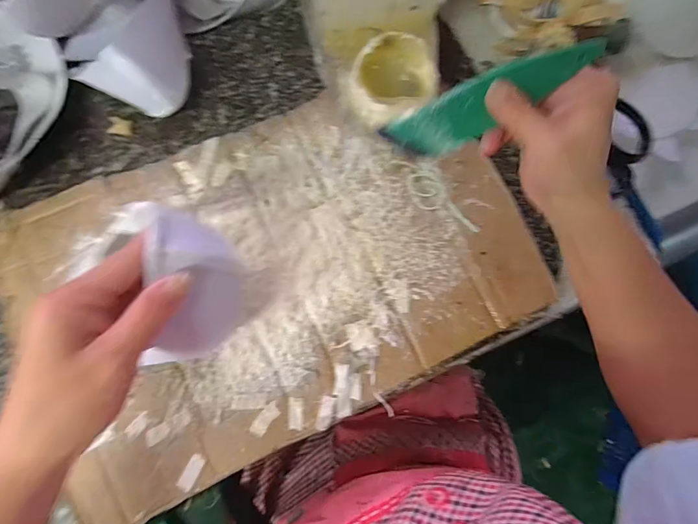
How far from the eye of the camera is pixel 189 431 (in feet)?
0.976

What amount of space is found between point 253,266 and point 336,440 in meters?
0.197

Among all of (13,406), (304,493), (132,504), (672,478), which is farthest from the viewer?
(304,493)

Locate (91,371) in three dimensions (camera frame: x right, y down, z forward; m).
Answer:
(-0.117, 0.050, 0.166)

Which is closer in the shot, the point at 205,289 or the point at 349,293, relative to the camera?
the point at 205,289

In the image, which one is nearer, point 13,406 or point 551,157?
point 13,406

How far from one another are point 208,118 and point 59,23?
0.122m

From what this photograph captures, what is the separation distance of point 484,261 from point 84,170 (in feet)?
1.226

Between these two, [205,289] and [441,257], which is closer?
[205,289]

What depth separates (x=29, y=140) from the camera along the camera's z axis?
1.013 ft

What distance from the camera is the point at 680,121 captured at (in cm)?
35.3

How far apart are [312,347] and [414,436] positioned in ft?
0.484

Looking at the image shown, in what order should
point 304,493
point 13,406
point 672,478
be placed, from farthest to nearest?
1. point 304,493
2. point 672,478
3. point 13,406

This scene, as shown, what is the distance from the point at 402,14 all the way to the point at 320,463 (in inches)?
16.40

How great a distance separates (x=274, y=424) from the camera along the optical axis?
302 mm

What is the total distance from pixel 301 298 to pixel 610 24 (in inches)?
15.52

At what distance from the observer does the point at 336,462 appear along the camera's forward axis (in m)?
0.357

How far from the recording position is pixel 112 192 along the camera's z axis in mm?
323

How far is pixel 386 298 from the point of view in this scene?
31.9 centimetres

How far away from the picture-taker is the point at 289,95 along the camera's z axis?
0.353m

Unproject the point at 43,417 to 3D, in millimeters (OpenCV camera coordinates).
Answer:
(-132, 67, 158)

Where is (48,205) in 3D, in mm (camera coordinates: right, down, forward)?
(-265, -50, 323)

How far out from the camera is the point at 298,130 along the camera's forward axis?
34.1cm
